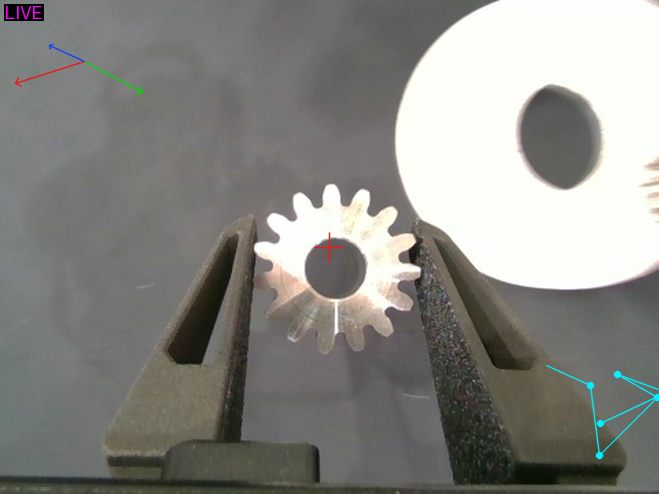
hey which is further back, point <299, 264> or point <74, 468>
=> point <74, 468>
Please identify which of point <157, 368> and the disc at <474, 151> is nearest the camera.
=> point <157, 368>
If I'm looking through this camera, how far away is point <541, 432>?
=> 7 cm
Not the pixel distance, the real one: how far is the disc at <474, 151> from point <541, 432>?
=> 15 cm
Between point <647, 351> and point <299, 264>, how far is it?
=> 19 cm
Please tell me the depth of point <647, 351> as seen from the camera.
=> 21 cm
